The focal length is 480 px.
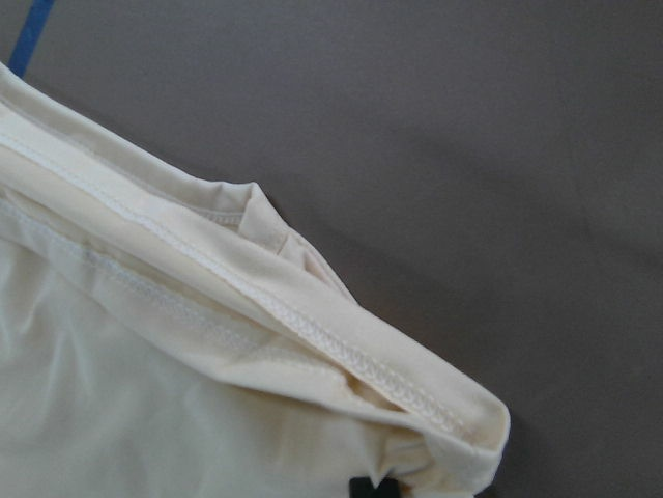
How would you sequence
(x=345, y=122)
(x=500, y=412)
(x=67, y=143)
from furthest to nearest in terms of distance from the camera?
1. (x=67, y=143)
2. (x=345, y=122)
3. (x=500, y=412)

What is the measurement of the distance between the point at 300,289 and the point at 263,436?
0.189ft

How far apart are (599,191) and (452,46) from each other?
6.9 centimetres

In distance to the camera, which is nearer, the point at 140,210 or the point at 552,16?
the point at 552,16

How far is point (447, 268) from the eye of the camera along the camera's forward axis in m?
0.170

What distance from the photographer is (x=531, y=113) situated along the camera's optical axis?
161 millimetres

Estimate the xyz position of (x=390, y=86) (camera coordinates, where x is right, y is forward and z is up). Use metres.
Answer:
(0.020, 0.171, 0.057)

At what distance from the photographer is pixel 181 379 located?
186 millimetres

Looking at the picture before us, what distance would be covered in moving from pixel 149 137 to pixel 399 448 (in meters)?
0.153

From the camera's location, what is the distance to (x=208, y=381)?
0.182 metres

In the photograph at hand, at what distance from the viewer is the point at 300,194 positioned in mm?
182

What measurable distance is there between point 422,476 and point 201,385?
8.7 centimetres

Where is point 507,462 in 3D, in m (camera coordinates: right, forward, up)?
(0.061, 0.169, -0.076)

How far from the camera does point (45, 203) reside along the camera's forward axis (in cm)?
18.7

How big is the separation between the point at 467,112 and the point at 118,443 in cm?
18.9

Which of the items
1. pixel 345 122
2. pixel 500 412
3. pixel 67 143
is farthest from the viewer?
pixel 67 143

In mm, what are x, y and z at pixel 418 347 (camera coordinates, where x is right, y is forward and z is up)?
(28, 159, -33)

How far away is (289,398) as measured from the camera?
6.78 inches

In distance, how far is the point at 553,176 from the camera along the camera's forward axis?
0.525 ft

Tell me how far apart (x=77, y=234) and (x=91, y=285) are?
0.021 meters

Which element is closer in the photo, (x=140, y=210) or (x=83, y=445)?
(x=140, y=210)

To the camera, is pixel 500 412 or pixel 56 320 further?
pixel 56 320

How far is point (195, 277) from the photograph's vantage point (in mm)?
172
